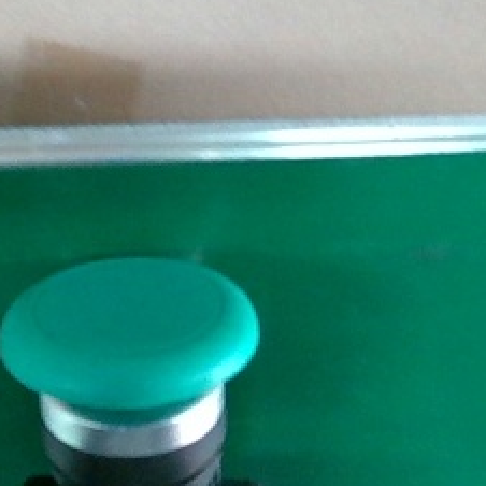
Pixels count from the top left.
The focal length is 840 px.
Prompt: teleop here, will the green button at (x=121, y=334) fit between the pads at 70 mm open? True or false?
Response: True.

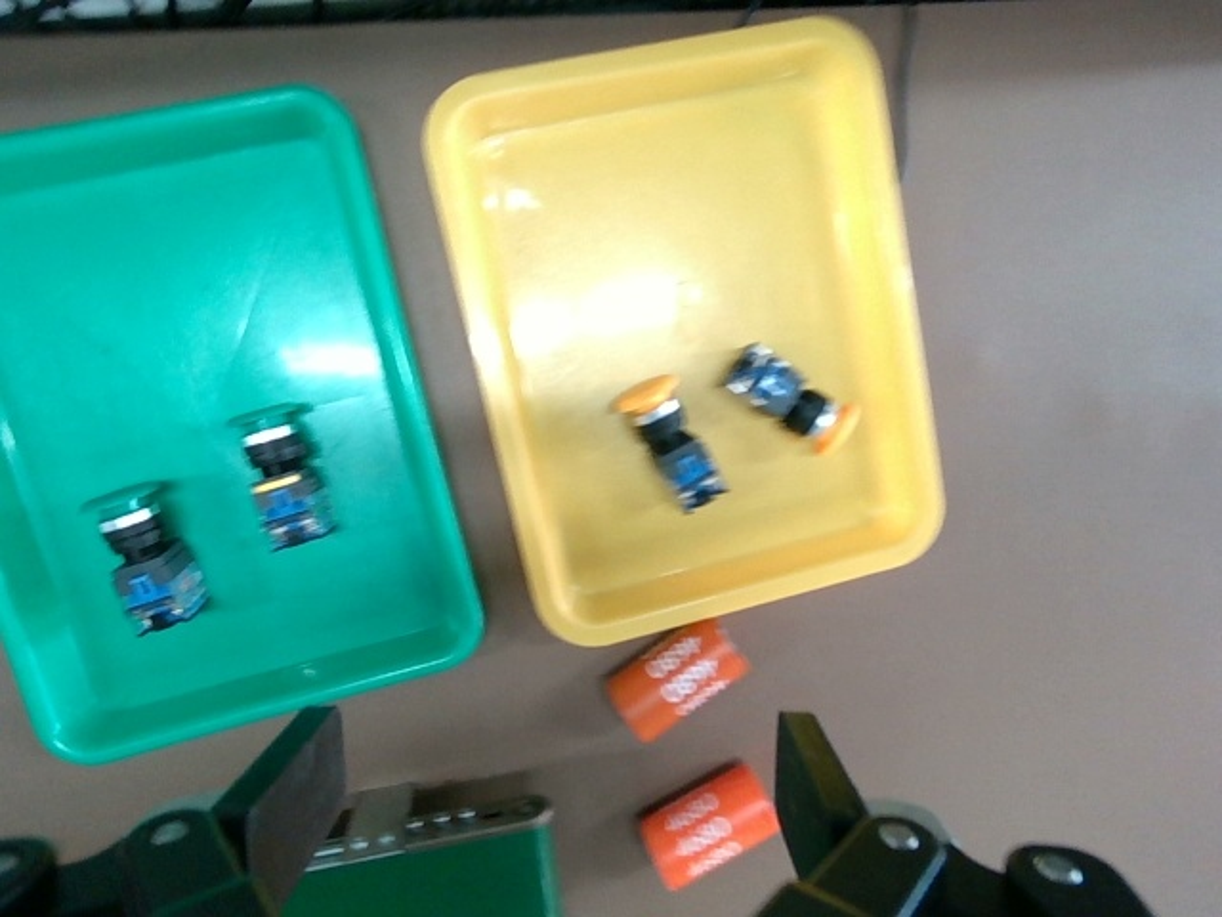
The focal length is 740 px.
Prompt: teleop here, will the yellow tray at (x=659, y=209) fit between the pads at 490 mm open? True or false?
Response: True.

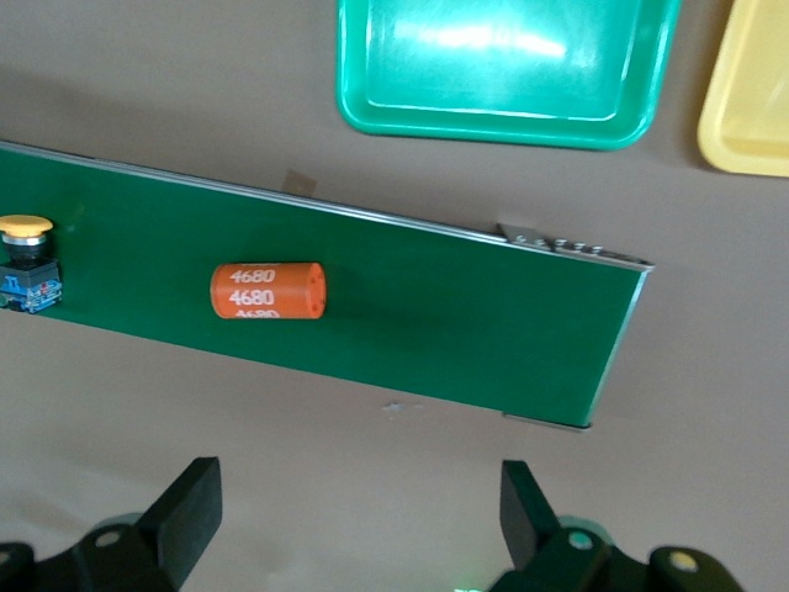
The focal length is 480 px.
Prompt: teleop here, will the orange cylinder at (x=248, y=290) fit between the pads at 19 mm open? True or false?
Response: False.

